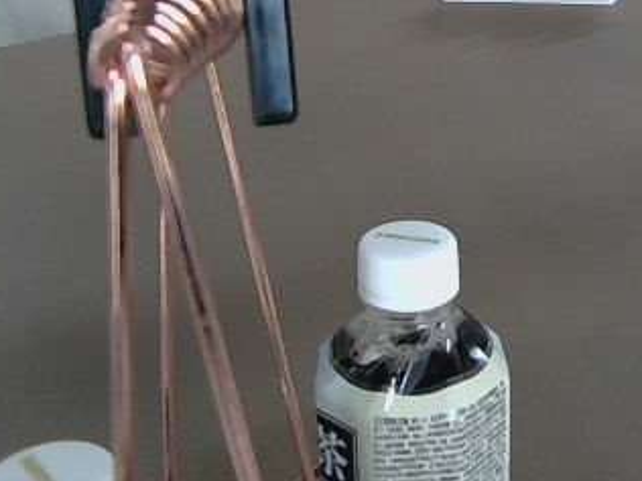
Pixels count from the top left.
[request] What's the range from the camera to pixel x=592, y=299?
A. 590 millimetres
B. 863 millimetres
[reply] A
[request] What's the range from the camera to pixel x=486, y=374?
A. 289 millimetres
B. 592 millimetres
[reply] A
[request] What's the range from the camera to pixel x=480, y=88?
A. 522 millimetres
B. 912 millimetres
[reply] B
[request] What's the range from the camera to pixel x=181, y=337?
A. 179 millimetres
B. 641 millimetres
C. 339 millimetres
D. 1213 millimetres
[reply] B
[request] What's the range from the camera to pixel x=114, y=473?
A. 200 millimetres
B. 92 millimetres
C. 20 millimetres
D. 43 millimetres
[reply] A
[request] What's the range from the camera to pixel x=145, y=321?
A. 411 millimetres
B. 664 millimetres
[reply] B
